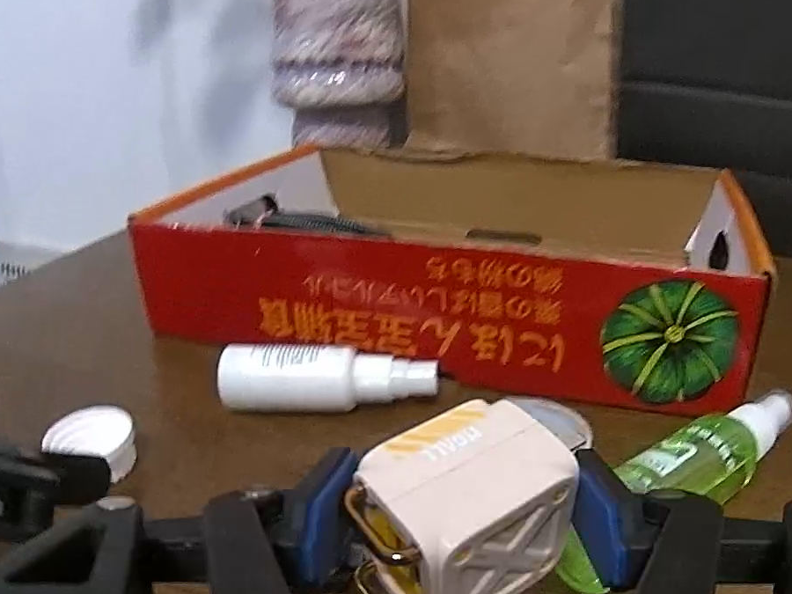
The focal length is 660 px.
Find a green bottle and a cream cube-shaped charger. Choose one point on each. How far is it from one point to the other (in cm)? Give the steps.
Green bottle: pixel (708, 457), depth: about 20.6 cm
Cream cube-shaped charger: pixel (459, 504), depth: about 11.8 cm
Offset in the image plane: about 8.4 cm
Depth offset = 20.6 - 11.8 = 8.8 cm
Straight-line distance = sqrt(offset in the image plane^2 + depth offset^2) = sqrt(8.4^2 + 8.8^2) = 12.2 cm
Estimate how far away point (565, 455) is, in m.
0.13
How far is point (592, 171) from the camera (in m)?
0.47
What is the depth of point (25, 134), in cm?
93.2
